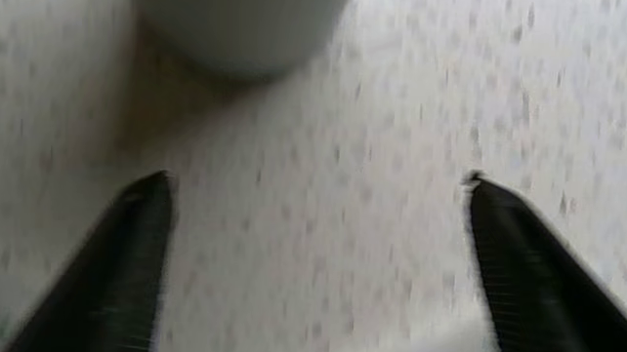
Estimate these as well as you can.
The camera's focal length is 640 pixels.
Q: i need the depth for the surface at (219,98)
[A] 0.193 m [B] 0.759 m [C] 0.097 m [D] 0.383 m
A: A
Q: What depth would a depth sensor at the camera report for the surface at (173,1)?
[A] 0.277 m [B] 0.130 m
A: B
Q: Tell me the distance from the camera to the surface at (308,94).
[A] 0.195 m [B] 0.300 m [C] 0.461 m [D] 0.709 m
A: A
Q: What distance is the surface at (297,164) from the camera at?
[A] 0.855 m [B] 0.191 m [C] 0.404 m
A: B
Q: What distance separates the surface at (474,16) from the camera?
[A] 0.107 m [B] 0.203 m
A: B
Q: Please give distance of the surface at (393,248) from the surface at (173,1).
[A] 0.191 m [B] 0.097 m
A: B
